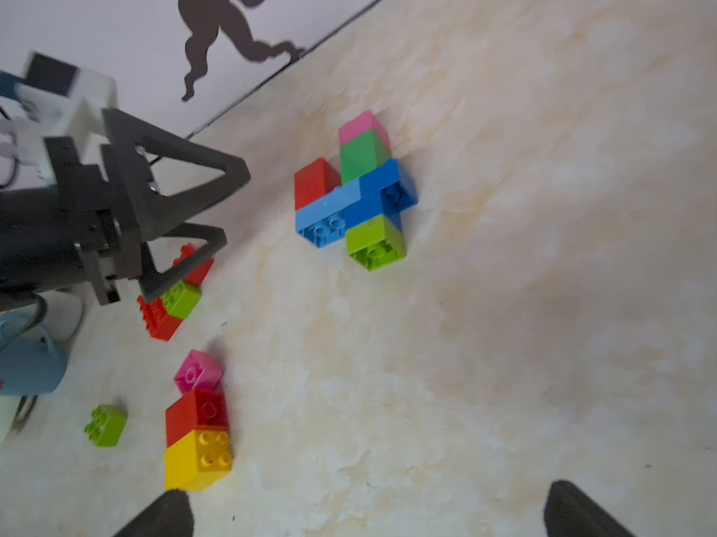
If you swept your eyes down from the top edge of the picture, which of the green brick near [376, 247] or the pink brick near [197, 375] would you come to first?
the green brick
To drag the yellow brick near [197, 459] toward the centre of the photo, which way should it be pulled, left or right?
right
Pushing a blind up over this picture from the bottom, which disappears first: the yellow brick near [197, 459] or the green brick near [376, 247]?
the yellow brick
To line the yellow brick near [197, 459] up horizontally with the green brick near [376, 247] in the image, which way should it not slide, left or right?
left
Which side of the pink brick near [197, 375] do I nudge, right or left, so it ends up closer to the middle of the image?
left
